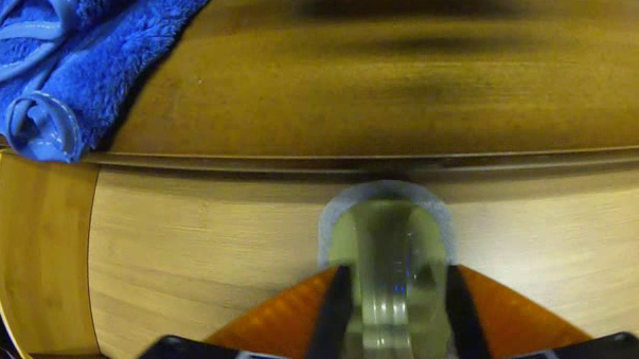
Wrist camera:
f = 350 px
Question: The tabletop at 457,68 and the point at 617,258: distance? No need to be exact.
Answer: 9 centimetres.

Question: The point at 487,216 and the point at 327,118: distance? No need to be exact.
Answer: 5 centimetres.

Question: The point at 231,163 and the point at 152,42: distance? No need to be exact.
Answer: 6 centimetres.

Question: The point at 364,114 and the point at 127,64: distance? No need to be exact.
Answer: 8 centimetres.

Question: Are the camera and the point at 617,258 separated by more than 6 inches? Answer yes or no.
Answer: No.

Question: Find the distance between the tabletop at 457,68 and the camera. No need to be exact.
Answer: 9 centimetres.

